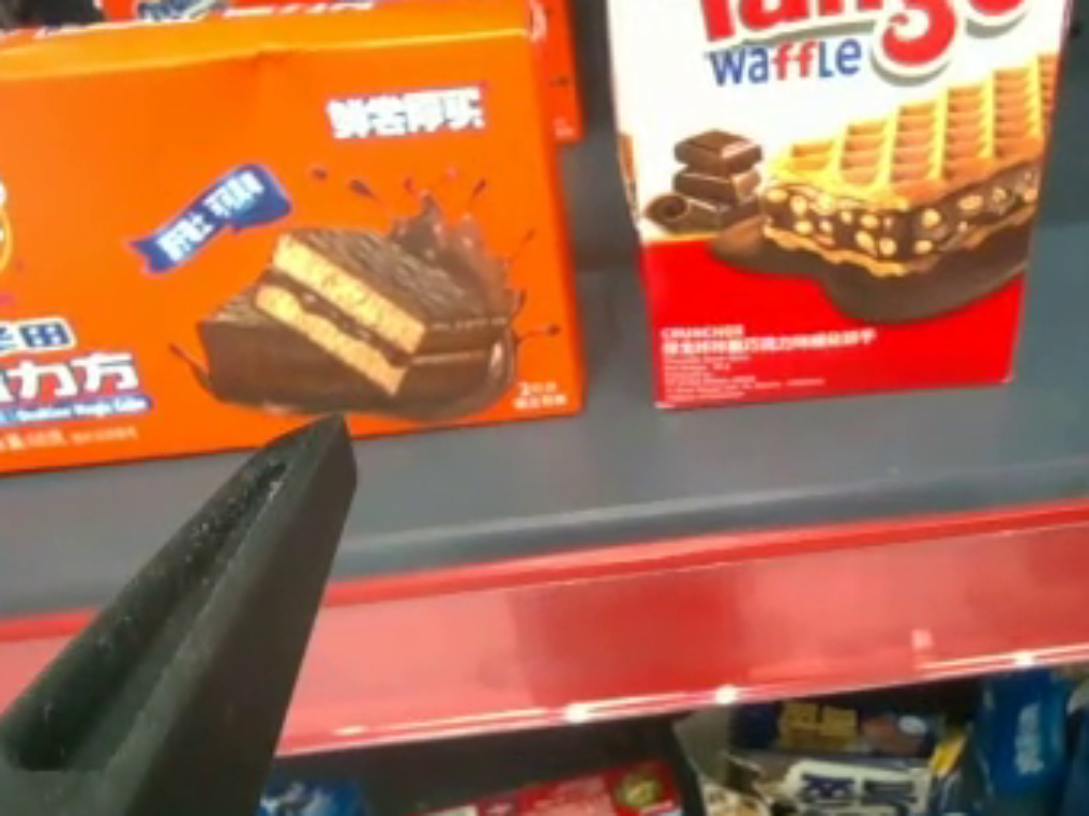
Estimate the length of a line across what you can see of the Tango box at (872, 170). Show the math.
Real span ≈ 10.1 cm
Opposite edges: (621, 170), (1045, 170)
Apparent span = 1045 - 621 = 424 px
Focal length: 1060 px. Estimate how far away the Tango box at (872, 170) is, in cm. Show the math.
Distance from the camera = focal length * real span / apparent span = 1060 * 10.1 / 424 = 25.2 cm
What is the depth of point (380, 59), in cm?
22.5
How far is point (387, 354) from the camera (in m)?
0.272
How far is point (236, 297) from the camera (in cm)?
25.9
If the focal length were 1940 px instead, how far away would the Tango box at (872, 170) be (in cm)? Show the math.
Distance from the camera = focal length * real span / apparent span = 1940 * 10.1 / 424 = 46.2 cm
